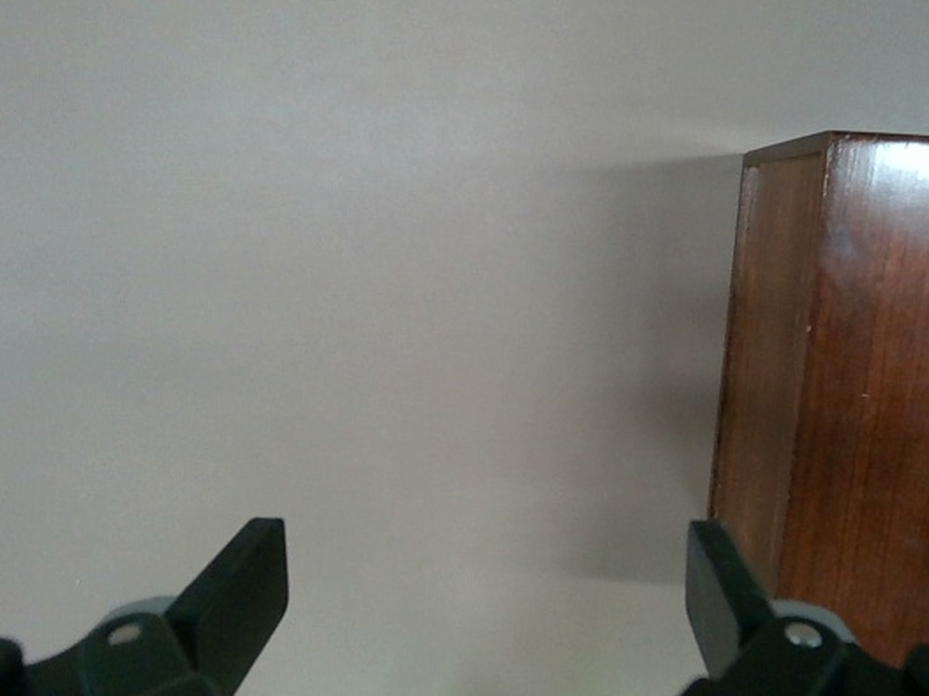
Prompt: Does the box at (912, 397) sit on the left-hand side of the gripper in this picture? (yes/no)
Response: No.

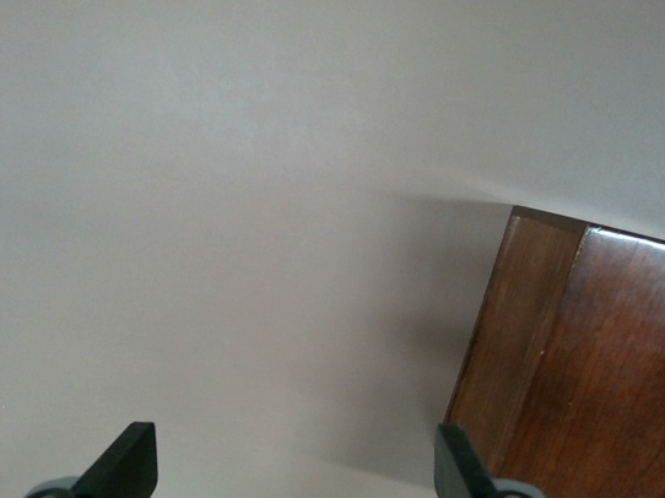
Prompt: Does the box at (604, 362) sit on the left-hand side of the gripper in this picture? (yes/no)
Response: No.

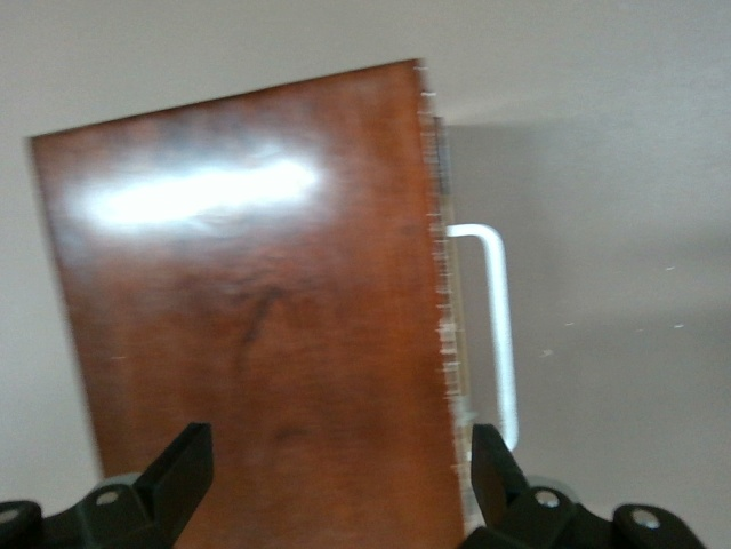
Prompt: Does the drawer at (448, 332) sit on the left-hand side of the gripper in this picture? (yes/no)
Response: No.

